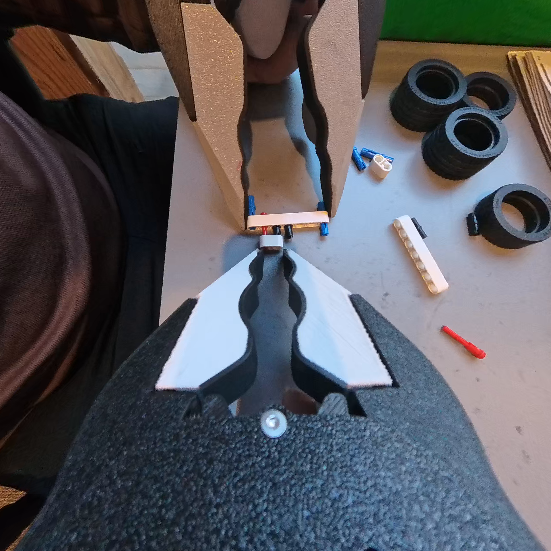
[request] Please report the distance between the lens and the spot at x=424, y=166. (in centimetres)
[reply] 17.3
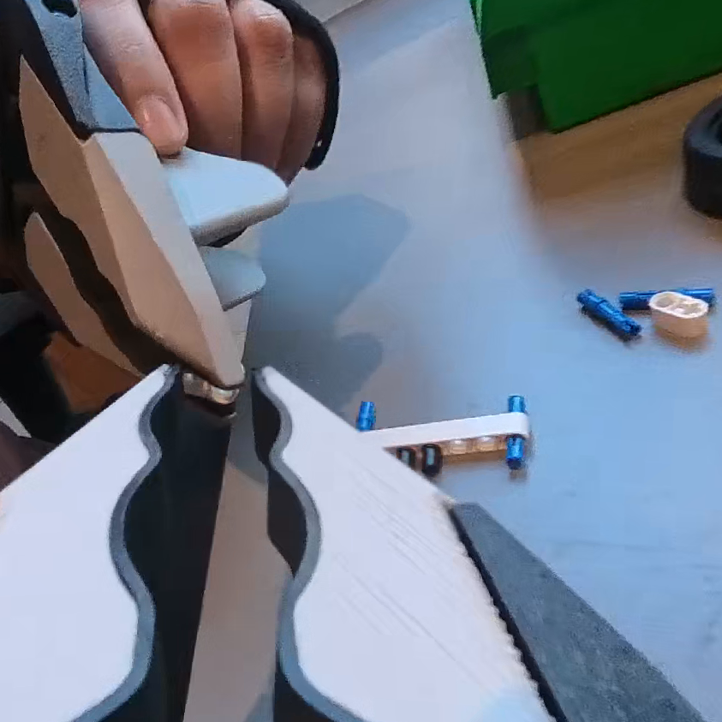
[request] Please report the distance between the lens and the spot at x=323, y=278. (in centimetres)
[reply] 31.9
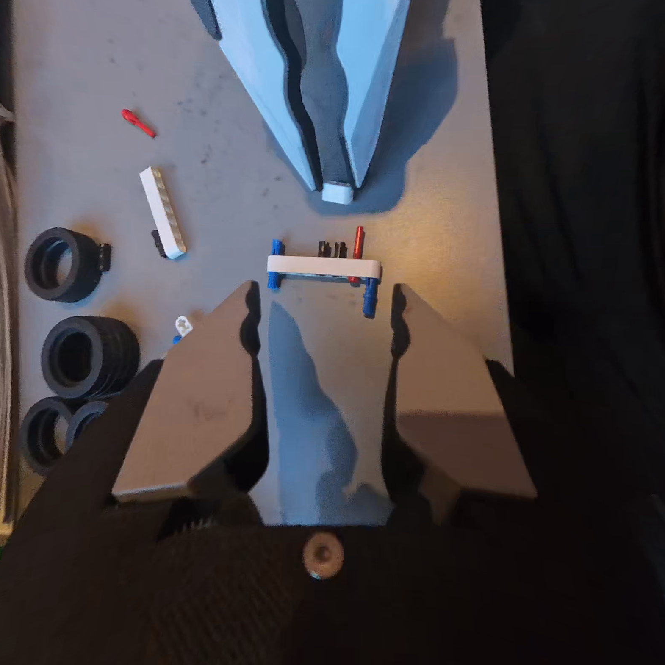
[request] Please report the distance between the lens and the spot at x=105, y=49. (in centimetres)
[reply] 20.5
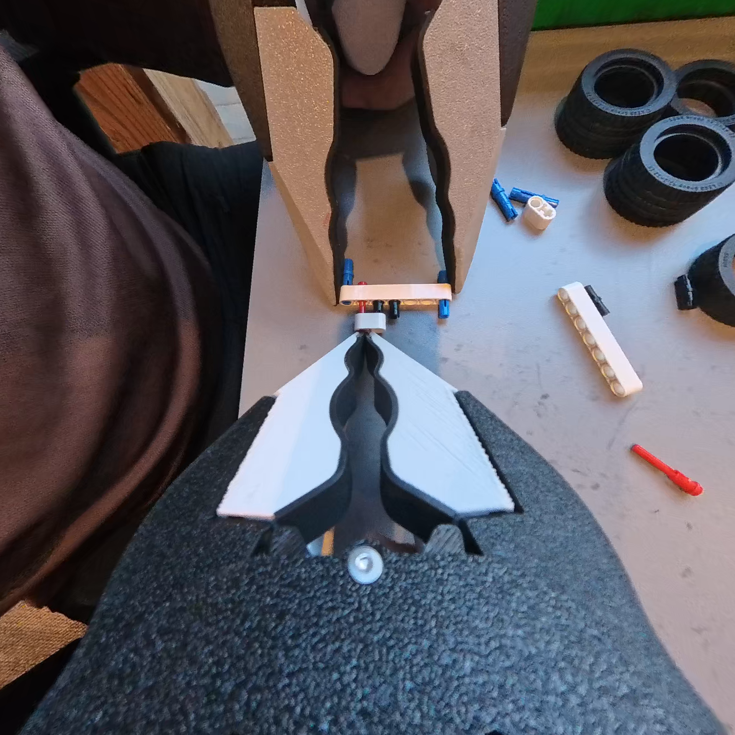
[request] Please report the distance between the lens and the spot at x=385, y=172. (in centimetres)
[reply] 17.6
